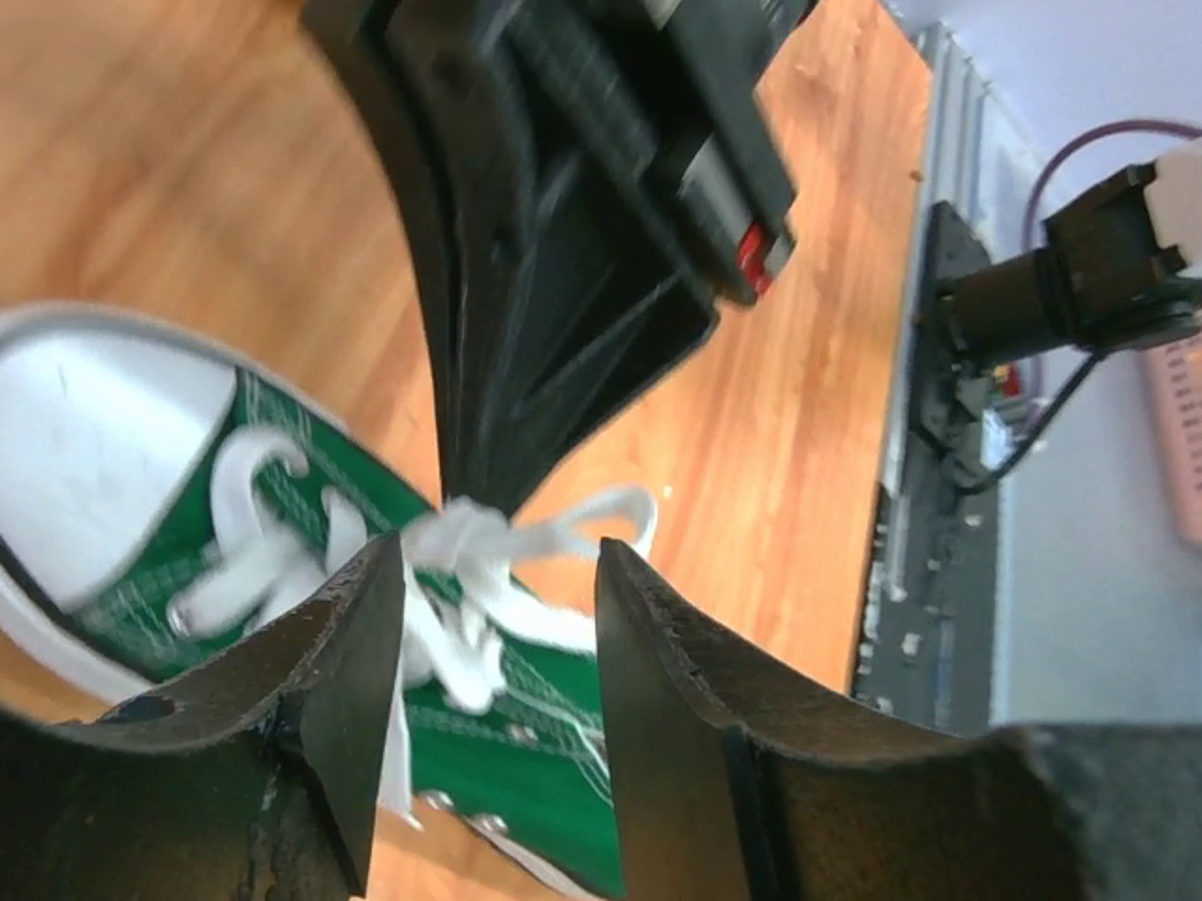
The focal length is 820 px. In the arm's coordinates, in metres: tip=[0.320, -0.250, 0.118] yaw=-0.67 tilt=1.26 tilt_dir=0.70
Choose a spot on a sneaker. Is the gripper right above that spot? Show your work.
Sneaker: pixel (145, 496)
Spot straight below the gripper: (291, 614)
Error right in the picture ≈ -0.051 m
Error up in the picture ≈ 0.017 m
Picture right, in the arm's axes = (cos(yaw), sin(yaw)) = (cos(-0.67), sin(-0.67)) = (0.784, -0.621)
Picture up, in the arm's axes = (-sin(yaw), cos(yaw)) = (0.621, 0.784)
Move = error right × picture right + error up × picture up = -0.051 × (0.784, -0.621) + 0.017 × (0.621, 0.784) = (-0.029, 0.045) m
New position = tip + move = (0.320, -0.250) + (-0.029, 0.045) = (0.291, -0.205) m
Length of the move = √((-0.029)² + 0.045²) = 0.054 m
Lined up (within 0.02 m)? 0.054 ≥ 0.02, so no
